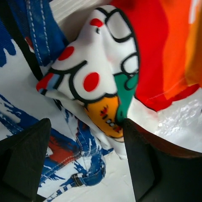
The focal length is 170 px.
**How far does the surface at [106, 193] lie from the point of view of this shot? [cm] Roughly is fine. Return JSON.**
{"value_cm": 40}

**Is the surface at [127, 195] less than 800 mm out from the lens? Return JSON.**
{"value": true}

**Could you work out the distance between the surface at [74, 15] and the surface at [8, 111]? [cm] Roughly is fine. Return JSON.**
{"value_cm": 10}

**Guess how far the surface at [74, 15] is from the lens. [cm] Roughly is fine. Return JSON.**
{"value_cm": 14}

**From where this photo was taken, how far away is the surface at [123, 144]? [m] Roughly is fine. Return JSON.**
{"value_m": 0.17}

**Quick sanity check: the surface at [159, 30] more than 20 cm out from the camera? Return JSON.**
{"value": false}

